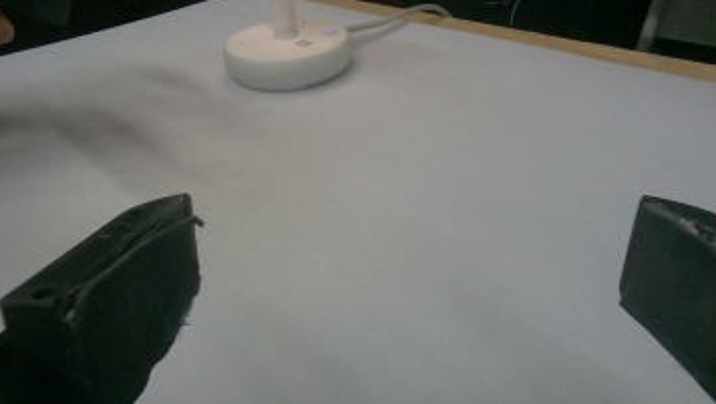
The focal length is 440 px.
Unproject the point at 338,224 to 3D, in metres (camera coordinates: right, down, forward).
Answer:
(-0.010, 0.012, 0.239)

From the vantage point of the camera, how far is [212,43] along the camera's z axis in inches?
19.01

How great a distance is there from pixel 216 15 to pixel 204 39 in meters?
0.10

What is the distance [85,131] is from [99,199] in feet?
0.34

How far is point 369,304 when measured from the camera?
196 millimetres

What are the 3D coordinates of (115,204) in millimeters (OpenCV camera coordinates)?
(-146, 1, 263)

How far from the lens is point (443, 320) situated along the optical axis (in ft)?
0.62

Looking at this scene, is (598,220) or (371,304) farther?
(598,220)

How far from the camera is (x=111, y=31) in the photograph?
53.9 centimetres

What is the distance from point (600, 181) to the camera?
25.6 centimetres

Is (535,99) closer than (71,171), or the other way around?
(71,171)

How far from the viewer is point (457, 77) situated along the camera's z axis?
37.9 centimetres

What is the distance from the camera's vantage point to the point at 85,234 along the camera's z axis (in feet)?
0.79

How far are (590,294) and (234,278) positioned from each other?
0.16 metres

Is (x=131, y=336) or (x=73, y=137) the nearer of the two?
(x=131, y=336)

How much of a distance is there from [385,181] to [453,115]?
9.7 centimetres

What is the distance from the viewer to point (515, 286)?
7.85 inches

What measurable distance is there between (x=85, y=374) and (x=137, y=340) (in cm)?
1.1

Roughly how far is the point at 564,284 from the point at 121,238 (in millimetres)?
185

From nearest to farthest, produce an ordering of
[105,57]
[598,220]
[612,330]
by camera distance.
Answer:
[612,330], [598,220], [105,57]

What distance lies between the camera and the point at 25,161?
1.008ft

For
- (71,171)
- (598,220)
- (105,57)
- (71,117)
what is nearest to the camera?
(598,220)

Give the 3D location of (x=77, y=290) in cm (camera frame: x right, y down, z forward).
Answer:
(-3.9, 1.2, 6.1)
